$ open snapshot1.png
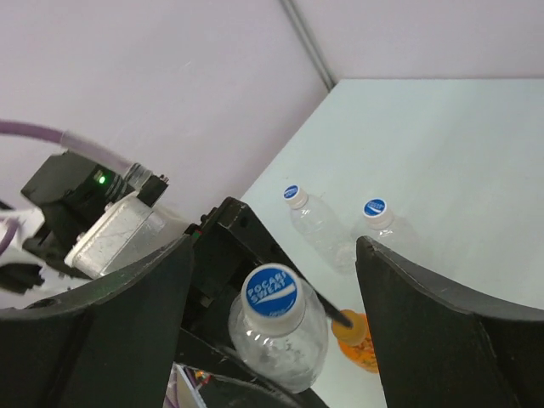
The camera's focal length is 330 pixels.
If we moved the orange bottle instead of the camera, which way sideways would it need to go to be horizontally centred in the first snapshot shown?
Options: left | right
left
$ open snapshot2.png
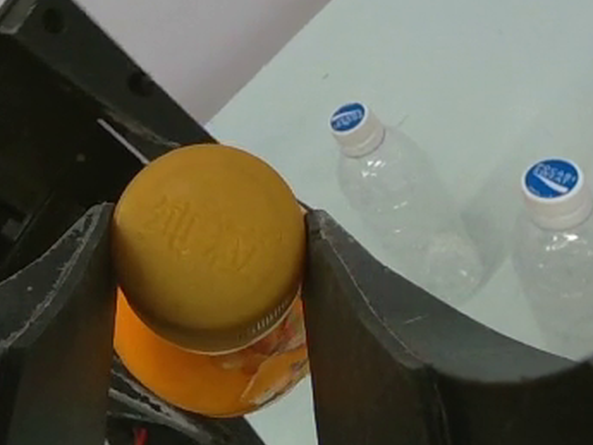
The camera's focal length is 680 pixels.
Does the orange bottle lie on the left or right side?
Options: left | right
left
